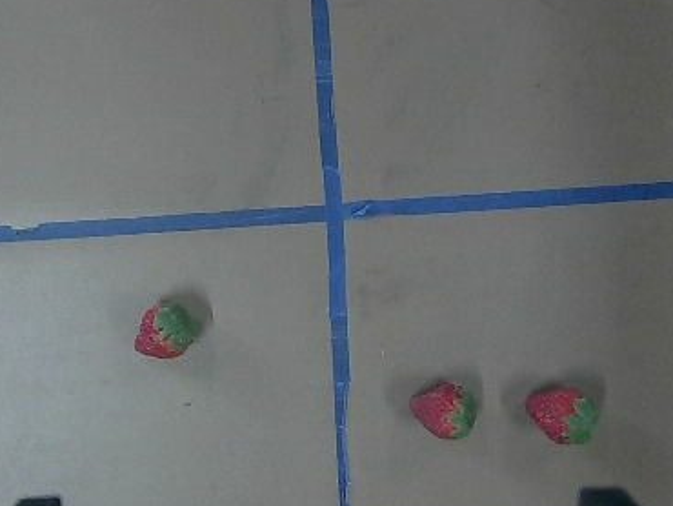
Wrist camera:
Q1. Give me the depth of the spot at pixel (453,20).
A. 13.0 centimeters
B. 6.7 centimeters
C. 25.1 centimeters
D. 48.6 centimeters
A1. D.

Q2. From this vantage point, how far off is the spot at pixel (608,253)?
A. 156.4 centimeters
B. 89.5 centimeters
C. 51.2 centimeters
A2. C.

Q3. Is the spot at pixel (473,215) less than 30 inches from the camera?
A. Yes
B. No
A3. A.

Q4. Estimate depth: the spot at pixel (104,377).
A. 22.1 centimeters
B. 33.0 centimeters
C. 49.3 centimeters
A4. C.

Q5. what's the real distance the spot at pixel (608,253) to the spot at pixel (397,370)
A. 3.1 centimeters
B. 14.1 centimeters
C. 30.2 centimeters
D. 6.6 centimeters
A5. B.

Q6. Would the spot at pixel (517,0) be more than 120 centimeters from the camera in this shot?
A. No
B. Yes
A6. A.

